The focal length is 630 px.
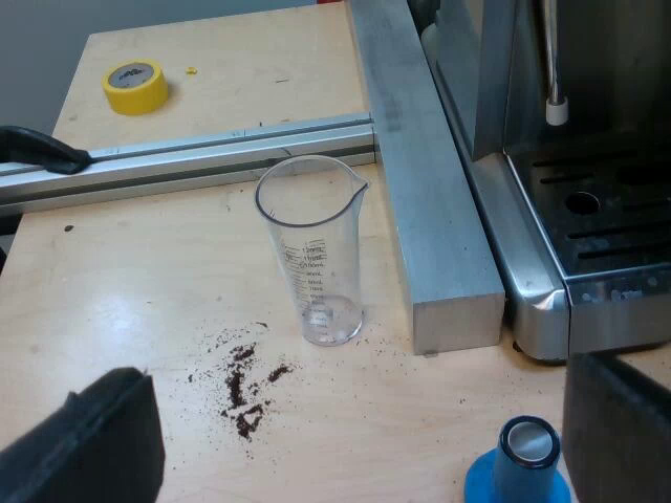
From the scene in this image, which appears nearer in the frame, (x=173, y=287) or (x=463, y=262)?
(x=463, y=262)

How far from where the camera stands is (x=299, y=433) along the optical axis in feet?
1.187

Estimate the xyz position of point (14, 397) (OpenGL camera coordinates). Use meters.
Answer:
(-0.205, -0.081, -0.400)

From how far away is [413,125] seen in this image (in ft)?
1.532

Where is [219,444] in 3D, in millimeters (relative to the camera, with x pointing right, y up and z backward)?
(-70, -101, -362)

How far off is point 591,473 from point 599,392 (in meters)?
0.015

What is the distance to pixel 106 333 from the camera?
42.7 centimetres

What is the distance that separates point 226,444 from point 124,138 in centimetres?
33.6

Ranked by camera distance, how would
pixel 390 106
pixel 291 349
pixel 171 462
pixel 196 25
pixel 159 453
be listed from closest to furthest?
pixel 159 453
pixel 171 462
pixel 291 349
pixel 390 106
pixel 196 25

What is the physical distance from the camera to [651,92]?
39.6 centimetres

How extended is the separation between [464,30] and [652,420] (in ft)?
1.225

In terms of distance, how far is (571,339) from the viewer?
0.355 m

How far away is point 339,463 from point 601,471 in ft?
0.846

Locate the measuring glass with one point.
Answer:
[312, 252]

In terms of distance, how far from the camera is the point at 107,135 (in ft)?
1.922

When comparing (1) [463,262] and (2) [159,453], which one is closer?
(2) [159,453]

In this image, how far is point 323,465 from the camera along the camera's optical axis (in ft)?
1.139

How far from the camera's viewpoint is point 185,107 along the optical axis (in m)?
0.606
